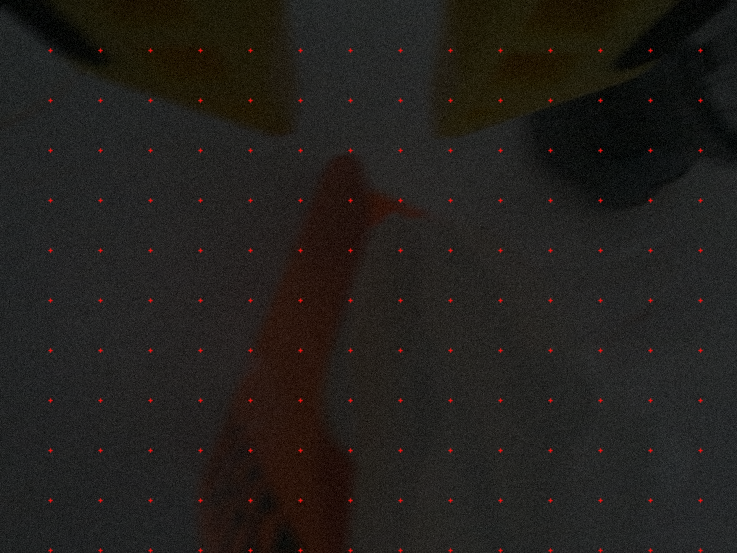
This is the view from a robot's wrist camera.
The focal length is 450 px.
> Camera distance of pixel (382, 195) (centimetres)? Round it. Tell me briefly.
Looking through the camera, pixel (382, 195) is about 19 centimeters away.
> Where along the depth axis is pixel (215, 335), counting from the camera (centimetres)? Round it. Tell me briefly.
The camera sees pixel (215, 335) at a depth of 17 centimeters.
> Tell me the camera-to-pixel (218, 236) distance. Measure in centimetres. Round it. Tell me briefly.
From the viewpoint of this photo, pixel (218, 236) is 17 centimeters away.
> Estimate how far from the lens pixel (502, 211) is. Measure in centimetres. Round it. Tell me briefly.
Relative to the camera, pixel (502, 211) sits at a depth of 21 centimeters.
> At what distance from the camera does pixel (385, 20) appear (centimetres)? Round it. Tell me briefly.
Pixel (385, 20) sits 19 centimeters from the camera.
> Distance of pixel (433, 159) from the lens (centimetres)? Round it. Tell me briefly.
The camera is separated from pixel (433, 159) by 20 centimeters.
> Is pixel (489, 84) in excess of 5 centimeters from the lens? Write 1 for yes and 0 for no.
1
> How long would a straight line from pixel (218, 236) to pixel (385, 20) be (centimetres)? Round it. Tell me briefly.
Taking depth into account, pixel (218, 236) and pixel (385, 20) are 12 centimeters apart.
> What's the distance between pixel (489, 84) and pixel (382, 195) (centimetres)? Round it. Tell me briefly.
Pixel (489, 84) and pixel (382, 195) sit about 12 centimeters from each other.
